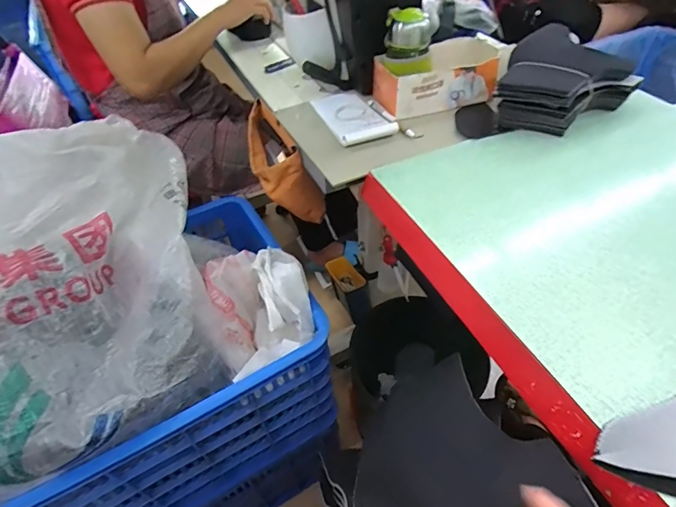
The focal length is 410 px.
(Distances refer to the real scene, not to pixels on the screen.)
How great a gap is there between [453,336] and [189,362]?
463 millimetres

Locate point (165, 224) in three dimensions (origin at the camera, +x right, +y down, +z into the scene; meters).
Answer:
(-0.254, -0.043, 0.605)

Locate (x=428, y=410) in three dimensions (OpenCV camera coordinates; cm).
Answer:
(9.4, 16.3, 42.3)

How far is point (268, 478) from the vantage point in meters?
0.834

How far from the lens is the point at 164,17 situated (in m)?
0.877

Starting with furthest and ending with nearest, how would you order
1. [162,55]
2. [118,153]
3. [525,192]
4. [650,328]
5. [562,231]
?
[162,55] > [118,153] > [525,192] > [562,231] > [650,328]

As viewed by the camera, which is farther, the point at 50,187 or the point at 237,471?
the point at 237,471

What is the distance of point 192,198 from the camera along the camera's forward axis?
1.009 meters

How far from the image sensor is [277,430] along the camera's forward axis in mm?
715

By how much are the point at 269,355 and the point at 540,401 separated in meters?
0.368

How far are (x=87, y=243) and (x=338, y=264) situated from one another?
1.931 ft

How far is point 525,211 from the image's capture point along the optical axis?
50.5 centimetres

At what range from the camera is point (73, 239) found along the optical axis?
1.878 feet

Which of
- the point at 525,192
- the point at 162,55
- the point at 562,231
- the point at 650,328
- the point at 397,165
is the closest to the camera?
the point at 650,328

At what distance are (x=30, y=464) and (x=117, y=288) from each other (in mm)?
229

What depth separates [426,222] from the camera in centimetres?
49.3

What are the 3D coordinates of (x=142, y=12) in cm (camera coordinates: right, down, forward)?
(-38.8, -48.0, 81.5)

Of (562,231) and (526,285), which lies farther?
(562,231)

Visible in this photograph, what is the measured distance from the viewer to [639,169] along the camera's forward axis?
21.65 inches

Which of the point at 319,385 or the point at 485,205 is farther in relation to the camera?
the point at 319,385

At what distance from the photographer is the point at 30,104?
0.896m

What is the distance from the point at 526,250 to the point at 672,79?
4.225 feet

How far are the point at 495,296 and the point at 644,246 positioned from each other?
192mm
